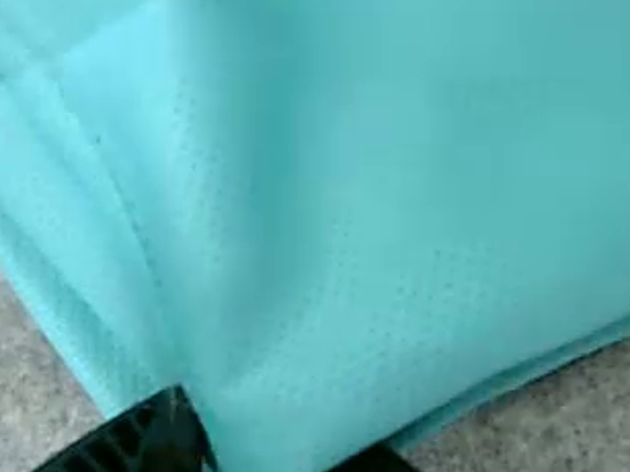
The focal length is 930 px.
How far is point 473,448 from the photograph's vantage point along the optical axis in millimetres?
128

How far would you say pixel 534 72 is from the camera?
114 millimetres

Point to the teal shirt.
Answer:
(425, 132)

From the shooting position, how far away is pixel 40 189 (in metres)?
0.117

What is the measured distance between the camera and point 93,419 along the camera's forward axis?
0.128 meters

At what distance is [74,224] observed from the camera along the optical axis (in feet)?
0.386

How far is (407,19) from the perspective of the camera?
0.114 meters

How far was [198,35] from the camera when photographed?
0.111m

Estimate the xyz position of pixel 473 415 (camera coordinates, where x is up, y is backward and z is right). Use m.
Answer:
(-0.024, -0.128, 0.021)

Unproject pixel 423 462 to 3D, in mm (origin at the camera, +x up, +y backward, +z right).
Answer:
(-31, -129, 15)

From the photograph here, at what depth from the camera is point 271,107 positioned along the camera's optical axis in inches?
4.44
